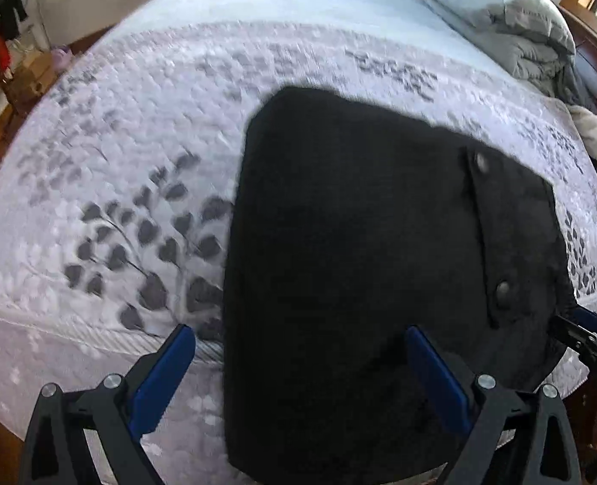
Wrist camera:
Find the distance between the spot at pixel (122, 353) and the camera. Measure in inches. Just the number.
6.0
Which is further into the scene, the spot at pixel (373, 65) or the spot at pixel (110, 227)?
spot at pixel (373, 65)
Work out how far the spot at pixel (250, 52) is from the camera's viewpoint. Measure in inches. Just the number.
13.2
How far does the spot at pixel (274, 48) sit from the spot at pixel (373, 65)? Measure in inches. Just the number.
6.6
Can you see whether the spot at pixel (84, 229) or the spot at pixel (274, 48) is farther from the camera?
spot at pixel (274, 48)
